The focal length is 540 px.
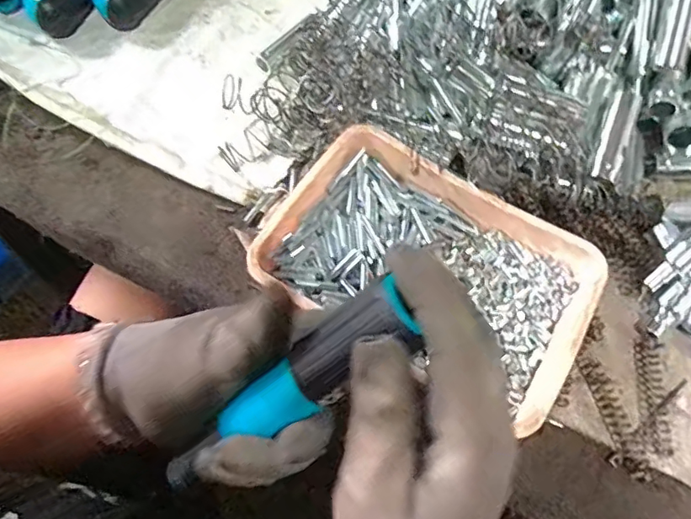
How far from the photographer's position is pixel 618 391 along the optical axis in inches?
13.81

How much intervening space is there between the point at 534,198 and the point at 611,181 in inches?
2.46

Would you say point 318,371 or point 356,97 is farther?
point 356,97

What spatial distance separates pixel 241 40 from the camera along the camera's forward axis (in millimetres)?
478

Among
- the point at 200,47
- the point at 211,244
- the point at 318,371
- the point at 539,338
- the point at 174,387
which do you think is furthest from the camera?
the point at 200,47

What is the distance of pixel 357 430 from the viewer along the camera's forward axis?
0.203 meters

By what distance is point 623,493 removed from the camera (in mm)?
327

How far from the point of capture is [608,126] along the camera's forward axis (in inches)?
15.47

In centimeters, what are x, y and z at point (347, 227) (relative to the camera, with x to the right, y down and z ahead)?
(0.1, -2.2, 37.2)

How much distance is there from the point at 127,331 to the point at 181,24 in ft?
0.991

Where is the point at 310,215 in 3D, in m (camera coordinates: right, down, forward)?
(-0.024, -0.030, 0.368)

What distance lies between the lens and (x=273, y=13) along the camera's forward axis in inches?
19.00

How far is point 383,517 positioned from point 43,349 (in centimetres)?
22.4

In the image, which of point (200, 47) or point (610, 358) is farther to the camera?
point (200, 47)

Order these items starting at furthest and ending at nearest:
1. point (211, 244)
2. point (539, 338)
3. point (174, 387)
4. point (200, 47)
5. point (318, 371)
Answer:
point (200, 47), point (211, 244), point (539, 338), point (174, 387), point (318, 371)

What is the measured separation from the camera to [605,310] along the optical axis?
37.1 cm

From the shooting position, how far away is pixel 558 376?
0.318m

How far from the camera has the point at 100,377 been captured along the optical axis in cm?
28.6

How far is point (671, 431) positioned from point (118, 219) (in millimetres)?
396

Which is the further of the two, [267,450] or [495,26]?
[495,26]

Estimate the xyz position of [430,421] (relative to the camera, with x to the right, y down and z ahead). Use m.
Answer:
(0.032, 0.061, 0.204)

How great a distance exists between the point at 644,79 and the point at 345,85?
24.1 centimetres

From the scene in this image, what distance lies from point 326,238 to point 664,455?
0.250 meters
